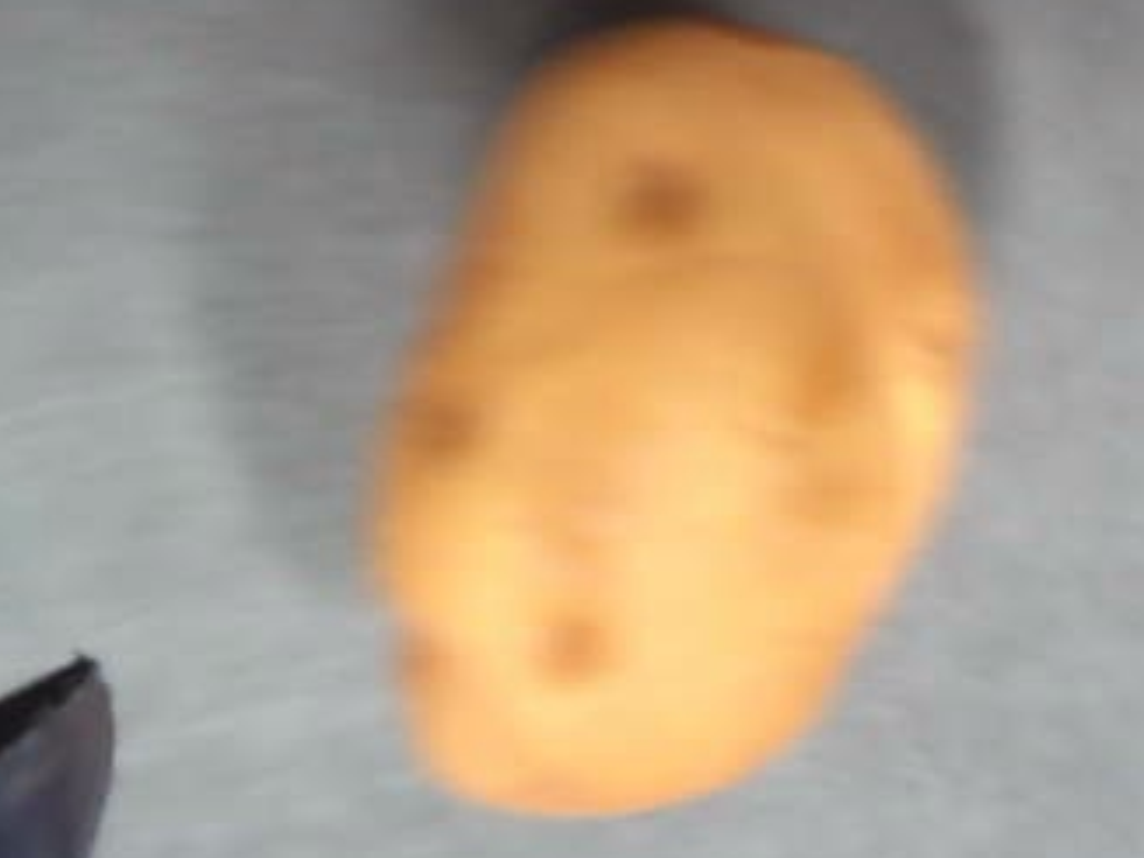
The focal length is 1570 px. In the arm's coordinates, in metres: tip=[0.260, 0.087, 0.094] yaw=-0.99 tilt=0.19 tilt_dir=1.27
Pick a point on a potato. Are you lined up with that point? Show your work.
Potato: pixel (676, 411)
Going straight down, the gripper lands at: (727, 538)
Gap right in the picture ≈ -0.007 m
Gap up in the picture ≈ 0.015 m
Picture right, in the arm's axes = (cos(yaw), sin(yaw)) = (cos(-0.99), sin(-0.99)) = (0.549, -0.836)
Picture up, in the arm's axes = (-sin(yaw), cos(yaw)) = (0.836, 0.549)
Move = gap right × picture right + gap up × picture up = -0.007 × (0.549, -0.836) + 0.015 × (0.836, 0.549) = (0.009, 0.014) m
New position = tip + move = (0.260, 0.087) + (0.009, 0.014) = (0.269, 0.101) m
Distance to move = √(0.009² + 0.014²) = 0.017 m
Lined up (within 0.02 m)? 0.017 < 0.02, so yes
